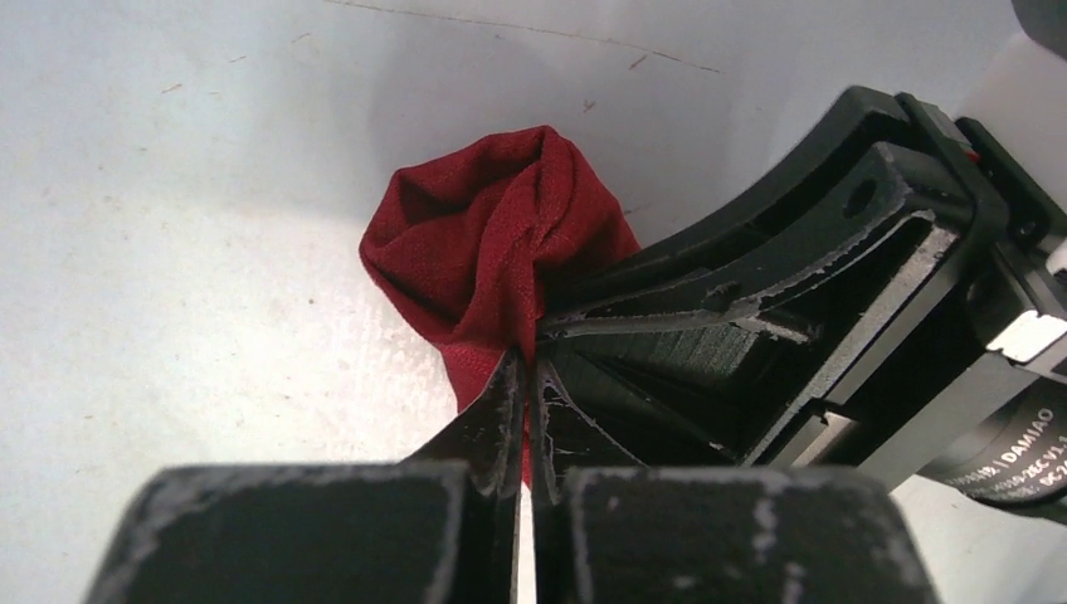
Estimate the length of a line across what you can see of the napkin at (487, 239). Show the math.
True size ≈ 5.4 cm
Edges: (429, 161), (542, 312)
Apparent size = sqrt((542 - 429)^2 + (312 - 161)^2) = 189 px
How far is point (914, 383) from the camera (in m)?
0.11
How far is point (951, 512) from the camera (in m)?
0.33
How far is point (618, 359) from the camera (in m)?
0.14
